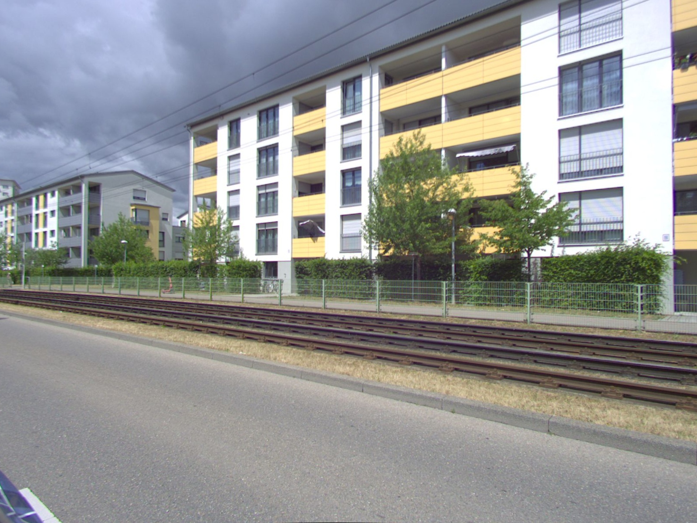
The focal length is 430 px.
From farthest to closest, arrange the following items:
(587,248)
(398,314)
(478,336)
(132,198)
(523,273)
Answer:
(132,198) → (587,248) → (523,273) → (398,314) → (478,336)

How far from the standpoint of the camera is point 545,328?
1139 centimetres

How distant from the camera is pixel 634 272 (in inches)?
584

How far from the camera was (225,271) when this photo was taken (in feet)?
95.7

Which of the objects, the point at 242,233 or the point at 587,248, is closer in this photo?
the point at 587,248

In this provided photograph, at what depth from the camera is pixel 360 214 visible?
85.6 feet

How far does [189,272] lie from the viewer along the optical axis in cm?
3140

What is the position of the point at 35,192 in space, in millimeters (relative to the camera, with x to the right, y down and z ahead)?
(-47134, -10055, 64130)

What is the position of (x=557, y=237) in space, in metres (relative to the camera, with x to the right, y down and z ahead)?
(9.08, -1.00, 19.20)

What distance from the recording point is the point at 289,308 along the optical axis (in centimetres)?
1738

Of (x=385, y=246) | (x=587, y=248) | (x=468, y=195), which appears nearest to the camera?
(x=587, y=248)

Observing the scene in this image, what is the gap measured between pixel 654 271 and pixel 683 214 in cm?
393

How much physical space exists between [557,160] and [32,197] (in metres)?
74.1

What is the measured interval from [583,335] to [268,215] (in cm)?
2452

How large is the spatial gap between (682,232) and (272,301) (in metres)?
16.9

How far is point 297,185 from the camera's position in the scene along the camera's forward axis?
3001 centimetres

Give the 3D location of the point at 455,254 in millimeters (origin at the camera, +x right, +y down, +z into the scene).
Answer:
(5523, -347, 22577)

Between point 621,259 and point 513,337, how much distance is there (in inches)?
324

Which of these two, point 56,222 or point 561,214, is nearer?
point 561,214

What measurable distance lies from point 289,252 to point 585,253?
17776mm

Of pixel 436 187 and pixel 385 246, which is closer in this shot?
pixel 436 187

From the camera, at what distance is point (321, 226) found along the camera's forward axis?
30899 mm

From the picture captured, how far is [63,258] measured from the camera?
49984 millimetres
